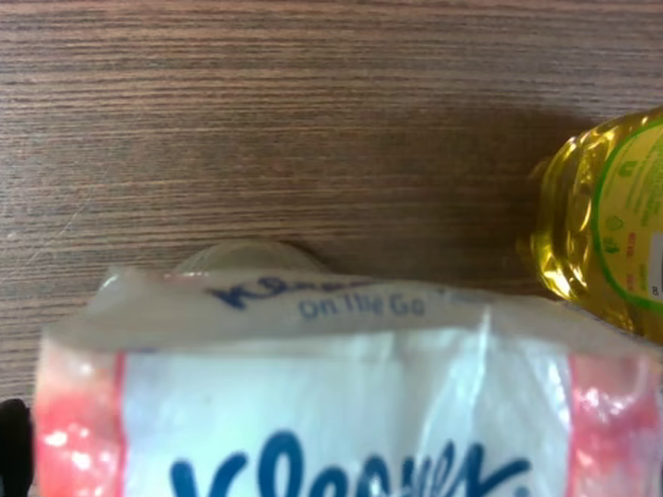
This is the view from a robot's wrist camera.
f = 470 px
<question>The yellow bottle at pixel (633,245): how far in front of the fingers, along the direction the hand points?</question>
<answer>34 millimetres</answer>
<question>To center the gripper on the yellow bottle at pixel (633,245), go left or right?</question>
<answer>right</answer>
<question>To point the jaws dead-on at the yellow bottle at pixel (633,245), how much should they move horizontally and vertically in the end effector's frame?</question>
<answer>88 millimetres to the right, 25 millimetres up</answer>
